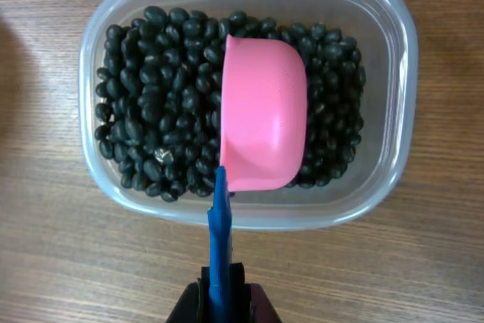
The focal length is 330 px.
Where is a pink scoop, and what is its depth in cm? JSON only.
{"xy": [264, 102], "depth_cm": 13.3}
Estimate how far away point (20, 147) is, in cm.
26.3
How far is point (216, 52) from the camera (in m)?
0.162
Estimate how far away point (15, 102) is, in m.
0.258
